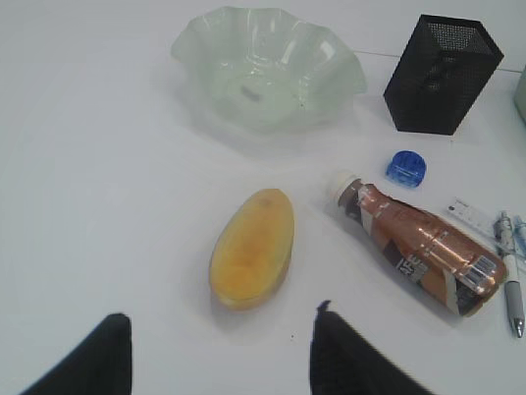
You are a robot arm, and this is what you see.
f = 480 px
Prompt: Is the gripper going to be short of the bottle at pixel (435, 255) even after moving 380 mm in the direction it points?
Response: no

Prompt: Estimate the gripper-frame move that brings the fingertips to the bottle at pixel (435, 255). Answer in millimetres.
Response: right 179 mm / down 99 mm / forward 263 mm

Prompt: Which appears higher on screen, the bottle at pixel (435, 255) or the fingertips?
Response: the bottle at pixel (435, 255)

